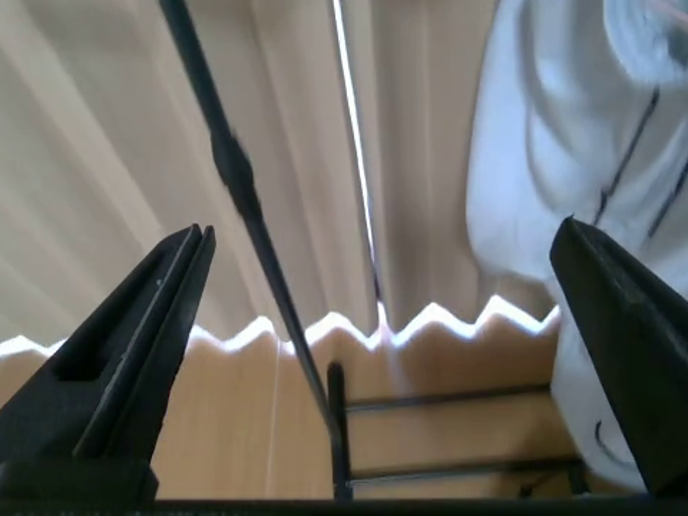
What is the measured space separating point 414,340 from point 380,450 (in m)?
0.267

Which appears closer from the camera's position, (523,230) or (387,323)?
(523,230)

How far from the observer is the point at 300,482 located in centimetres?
100.7

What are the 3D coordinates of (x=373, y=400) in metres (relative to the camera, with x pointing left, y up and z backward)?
(-0.069, -0.327, -1.068)

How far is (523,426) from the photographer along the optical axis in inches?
39.36

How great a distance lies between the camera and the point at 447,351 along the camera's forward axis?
3.621 feet

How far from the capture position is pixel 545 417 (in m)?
1.002

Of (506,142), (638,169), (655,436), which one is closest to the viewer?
(655,436)

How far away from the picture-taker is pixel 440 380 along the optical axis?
42.03 inches

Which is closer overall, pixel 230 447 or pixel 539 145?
pixel 539 145

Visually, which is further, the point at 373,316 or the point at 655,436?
the point at 373,316

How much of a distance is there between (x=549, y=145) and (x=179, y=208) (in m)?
0.588

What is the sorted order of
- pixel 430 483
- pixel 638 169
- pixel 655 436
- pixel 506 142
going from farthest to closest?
pixel 430 483 > pixel 506 142 > pixel 638 169 > pixel 655 436

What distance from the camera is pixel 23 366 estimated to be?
1.292 meters

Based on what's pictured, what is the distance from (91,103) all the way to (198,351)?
2.424 feet

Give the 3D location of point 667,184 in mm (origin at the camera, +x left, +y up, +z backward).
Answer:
(-299, 68, -422)

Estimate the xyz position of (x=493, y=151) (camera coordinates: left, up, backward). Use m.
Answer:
(-0.204, 0.146, -0.628)

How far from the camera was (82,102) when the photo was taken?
640mm

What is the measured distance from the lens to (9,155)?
725 millimetres

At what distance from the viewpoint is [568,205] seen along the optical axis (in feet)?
1.827

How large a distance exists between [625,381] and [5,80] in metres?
0.781

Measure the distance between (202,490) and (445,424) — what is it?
0.563 metres

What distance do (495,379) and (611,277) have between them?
1025 millimetres
